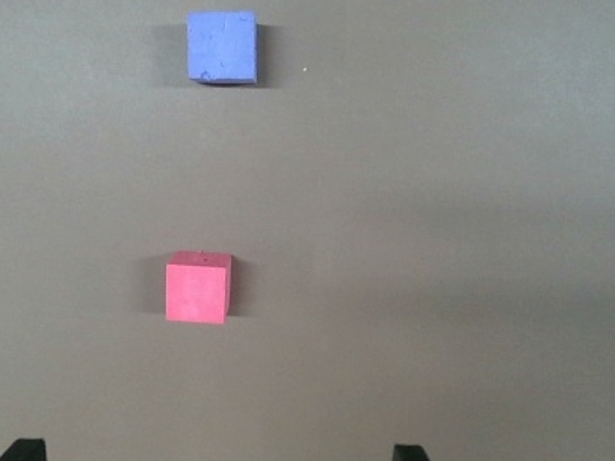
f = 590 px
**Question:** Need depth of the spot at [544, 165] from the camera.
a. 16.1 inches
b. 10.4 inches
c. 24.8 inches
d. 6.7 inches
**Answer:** c. 24.8 inches

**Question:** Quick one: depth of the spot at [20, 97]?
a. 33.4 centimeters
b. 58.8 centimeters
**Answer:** b. 58.8 centimeters

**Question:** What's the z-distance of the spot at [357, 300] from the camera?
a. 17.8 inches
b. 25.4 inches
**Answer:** b. 25.4 inches

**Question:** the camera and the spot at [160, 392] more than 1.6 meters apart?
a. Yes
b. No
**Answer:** b. No

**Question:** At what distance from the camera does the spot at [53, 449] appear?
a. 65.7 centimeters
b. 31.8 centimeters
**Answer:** a. 65.7 centimeters

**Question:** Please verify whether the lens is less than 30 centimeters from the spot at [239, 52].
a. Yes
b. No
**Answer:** b. No

